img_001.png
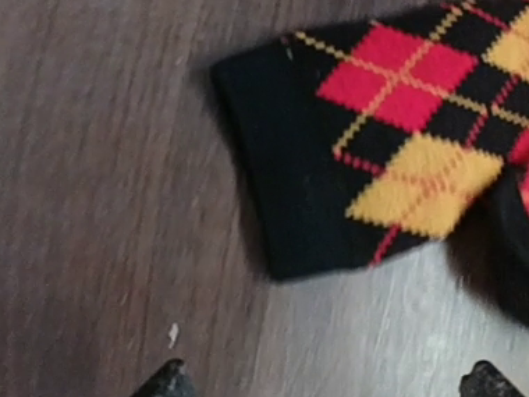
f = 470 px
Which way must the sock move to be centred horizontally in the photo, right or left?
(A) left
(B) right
A
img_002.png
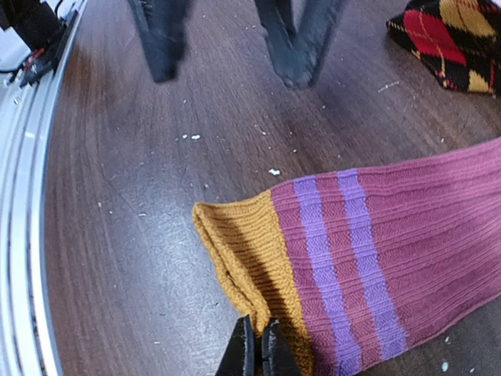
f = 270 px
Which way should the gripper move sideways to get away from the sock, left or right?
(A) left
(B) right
A
